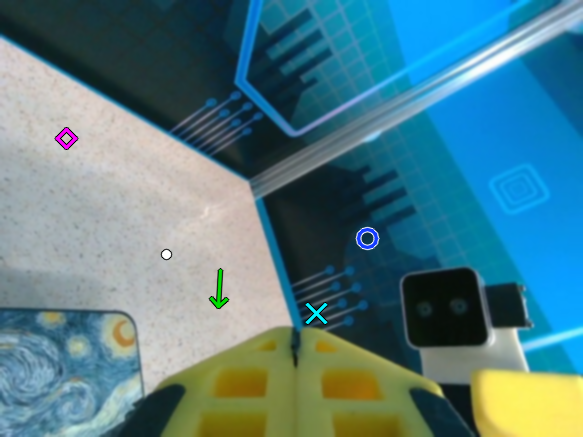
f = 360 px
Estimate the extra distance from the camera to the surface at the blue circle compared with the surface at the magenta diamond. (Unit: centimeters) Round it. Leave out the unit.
34

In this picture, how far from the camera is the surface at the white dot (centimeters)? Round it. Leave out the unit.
46

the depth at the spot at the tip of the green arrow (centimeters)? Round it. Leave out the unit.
51

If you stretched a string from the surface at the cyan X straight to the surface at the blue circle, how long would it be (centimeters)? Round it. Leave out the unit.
19

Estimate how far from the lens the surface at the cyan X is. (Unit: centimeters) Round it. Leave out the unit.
74

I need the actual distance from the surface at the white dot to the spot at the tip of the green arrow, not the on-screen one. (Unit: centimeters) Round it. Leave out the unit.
11

